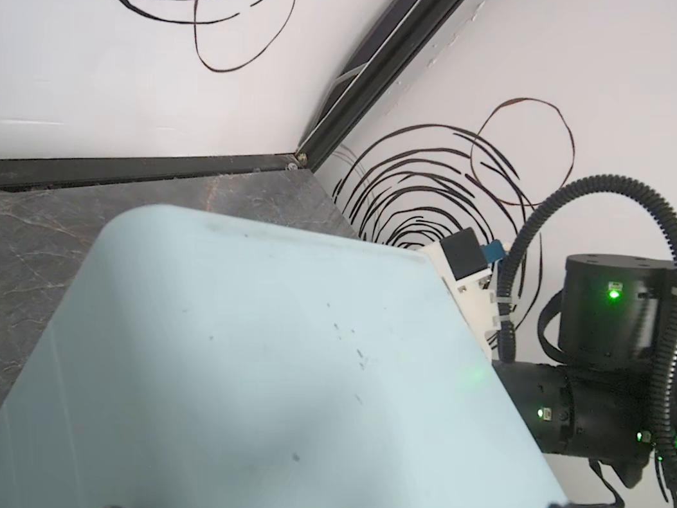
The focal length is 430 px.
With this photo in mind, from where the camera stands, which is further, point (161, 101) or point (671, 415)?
point (161, 101)

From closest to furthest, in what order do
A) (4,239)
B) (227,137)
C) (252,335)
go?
1. (252,335)
2. (4,239)
3. (227,137)

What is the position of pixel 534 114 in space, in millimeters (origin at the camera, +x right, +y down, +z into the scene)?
(234, -154, 525)

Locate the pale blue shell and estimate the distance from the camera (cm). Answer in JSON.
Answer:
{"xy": [259, 390], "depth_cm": 10.1}

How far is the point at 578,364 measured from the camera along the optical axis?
0.288m

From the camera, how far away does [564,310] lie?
294 millimetres

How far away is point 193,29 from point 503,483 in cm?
37.8

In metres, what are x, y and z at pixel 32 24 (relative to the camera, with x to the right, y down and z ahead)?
(-0.189, -0.132, 0.273)

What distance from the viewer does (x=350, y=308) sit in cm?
15.8

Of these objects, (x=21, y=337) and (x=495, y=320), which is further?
(x=495, y=320)

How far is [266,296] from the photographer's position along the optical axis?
0.124 m

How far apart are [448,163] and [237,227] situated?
19.40 inches

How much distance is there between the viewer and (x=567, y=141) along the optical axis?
51.3 centimetres

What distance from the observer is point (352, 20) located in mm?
535

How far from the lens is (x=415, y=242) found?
620 mm

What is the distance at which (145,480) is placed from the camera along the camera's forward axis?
9.0cm

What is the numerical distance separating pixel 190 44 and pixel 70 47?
0.102m

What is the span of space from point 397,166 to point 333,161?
0.326ft
